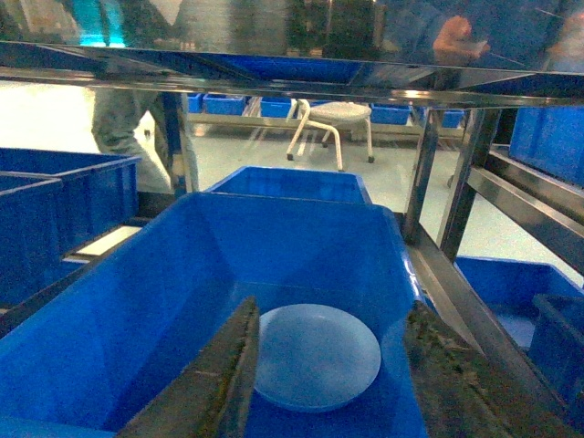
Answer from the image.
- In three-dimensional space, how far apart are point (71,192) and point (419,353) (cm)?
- about 87.5 centimetres
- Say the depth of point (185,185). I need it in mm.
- about 1049 millimetres
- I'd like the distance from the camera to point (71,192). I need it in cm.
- about 78.8 centimetres
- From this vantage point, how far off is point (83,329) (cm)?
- about 33.8 centimetres
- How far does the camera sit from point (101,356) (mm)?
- about 368 millimetres
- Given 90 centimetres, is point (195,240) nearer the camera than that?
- yes
